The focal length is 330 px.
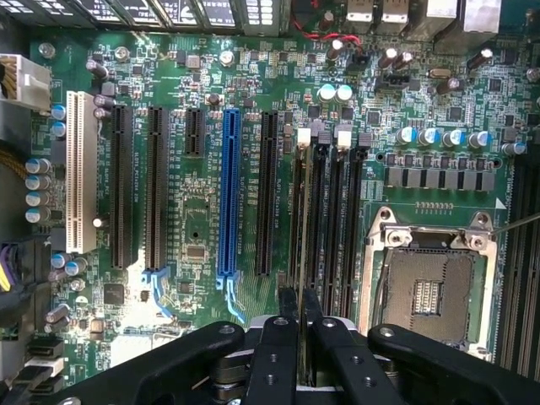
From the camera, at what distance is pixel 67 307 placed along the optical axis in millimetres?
191

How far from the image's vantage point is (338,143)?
16.7 cm

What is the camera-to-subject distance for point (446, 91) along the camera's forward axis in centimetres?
17.7

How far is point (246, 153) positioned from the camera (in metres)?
0.18

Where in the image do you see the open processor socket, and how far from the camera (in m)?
(431, 286), 0.189 m

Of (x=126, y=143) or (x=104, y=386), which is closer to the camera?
(x=104, y=386)

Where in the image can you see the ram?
[303,236]

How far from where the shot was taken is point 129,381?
0.07 meters

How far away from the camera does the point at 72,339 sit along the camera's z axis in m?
0.19

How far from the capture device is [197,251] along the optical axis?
18.9cm

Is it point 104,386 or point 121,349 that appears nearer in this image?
point 104,386

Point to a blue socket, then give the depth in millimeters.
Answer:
[229, 195], 178 millimeters

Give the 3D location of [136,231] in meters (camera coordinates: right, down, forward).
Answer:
(-0.075, 0.014, 0.187)

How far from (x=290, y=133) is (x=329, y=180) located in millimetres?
33

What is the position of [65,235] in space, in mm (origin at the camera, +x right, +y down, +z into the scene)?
(-113, 16, 182)

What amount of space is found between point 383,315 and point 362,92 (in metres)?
0.13

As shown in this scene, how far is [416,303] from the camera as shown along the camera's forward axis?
190mm

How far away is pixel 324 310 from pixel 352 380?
0.12 metres

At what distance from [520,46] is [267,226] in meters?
0.17
